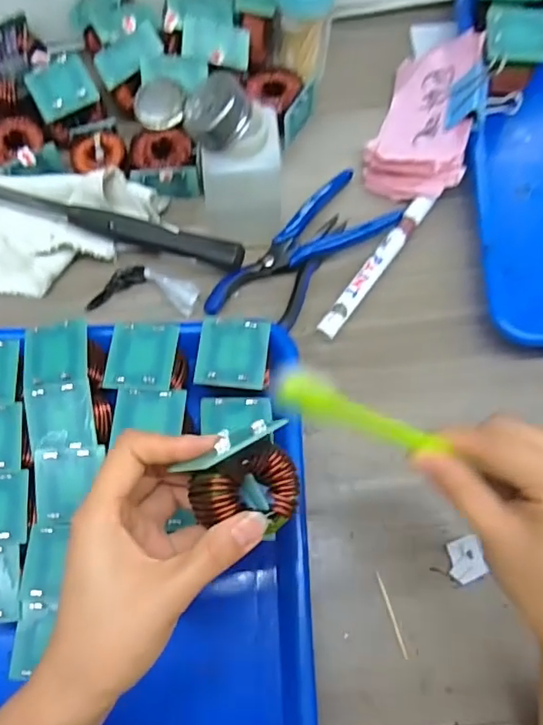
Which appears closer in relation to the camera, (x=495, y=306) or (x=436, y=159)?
(x=495, y=306)

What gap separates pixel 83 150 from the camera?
0.47 m

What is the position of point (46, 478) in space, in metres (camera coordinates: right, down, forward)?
(-0.140, 0.073, 0.323)

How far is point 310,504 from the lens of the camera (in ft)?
1.21

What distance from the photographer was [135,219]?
0.42 metres

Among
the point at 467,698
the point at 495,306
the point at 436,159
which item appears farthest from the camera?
the point at 436,159

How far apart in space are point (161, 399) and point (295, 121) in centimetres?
26.5

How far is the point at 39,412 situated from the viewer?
1.122 feet

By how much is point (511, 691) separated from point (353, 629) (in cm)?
10.3

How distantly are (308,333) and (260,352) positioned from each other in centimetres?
7.1

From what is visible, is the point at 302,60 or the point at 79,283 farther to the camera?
the point at 302,60

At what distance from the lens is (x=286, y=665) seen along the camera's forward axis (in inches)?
12.26

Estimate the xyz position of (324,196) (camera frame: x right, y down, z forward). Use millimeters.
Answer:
(39, -121, 459)

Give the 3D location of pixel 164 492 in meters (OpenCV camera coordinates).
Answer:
(-0.054, 0.067, 0.266)

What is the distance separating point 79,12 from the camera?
482 mm

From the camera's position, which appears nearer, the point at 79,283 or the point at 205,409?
the point at 205,409

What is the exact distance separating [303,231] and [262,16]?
17.1 cm

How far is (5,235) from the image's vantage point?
17.23 inches

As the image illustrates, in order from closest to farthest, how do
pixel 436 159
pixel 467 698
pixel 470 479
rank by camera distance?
pixel 470 479, pixel 467 698, pixel 436 159

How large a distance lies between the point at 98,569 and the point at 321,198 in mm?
340

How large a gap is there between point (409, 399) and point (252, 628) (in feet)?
0.62

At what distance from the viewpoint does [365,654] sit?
0.33 m

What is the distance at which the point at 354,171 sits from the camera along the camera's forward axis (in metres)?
0.48
